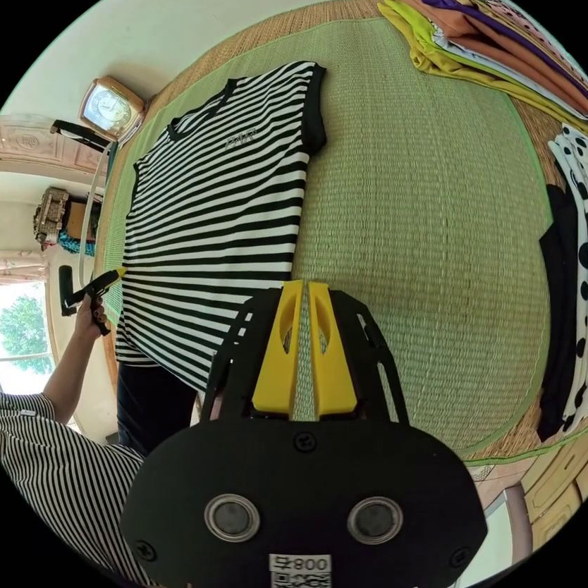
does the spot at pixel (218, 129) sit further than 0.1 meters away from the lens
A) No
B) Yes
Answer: B
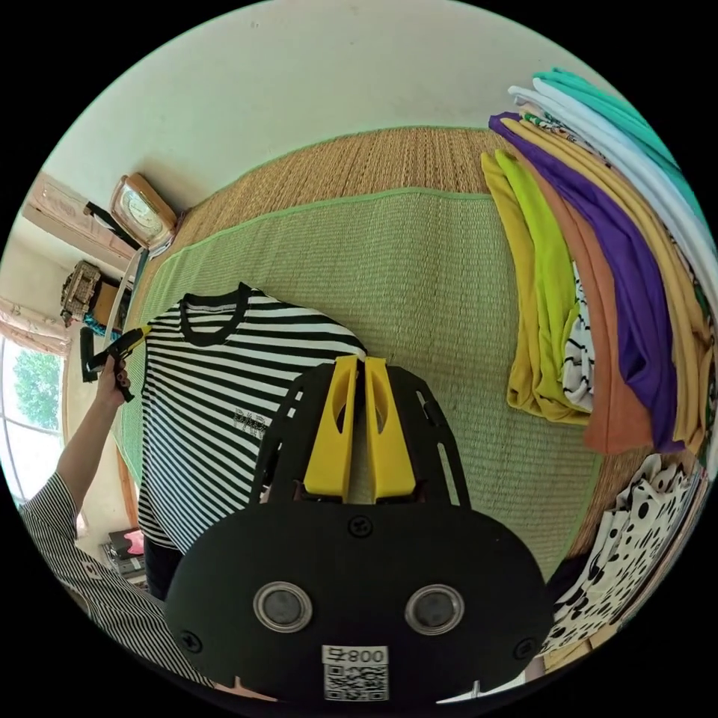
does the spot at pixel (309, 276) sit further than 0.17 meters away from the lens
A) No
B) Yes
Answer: B
